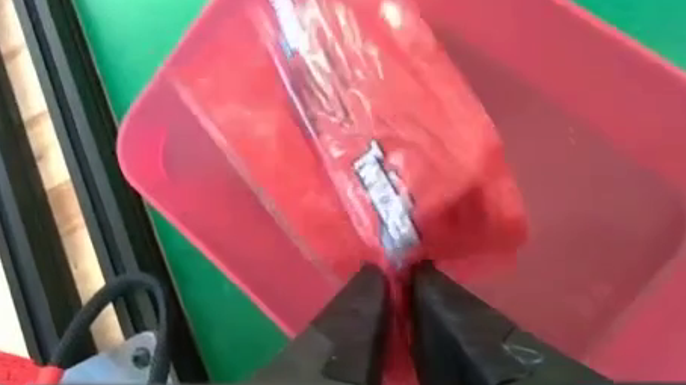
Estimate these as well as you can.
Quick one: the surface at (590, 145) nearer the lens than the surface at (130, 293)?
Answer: Yes.
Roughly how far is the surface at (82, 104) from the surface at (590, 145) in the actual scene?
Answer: About 9.1 inches.
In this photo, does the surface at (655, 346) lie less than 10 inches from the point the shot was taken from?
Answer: Yes.
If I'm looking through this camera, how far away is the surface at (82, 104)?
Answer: The depth is 9.6 inches.
